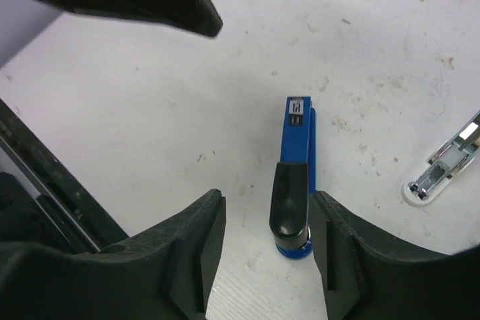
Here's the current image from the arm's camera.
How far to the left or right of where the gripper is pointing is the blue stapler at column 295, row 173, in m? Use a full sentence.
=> The left-right offset of the blue stapler at column 295, row 173 with respect to the end effector is 0.021 meters to the right.
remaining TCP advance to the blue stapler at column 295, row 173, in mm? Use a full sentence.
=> Moving straight along its axis, the tool tip reaches the level of the blue stapler at column 295, row 173 after 59 millimeters.
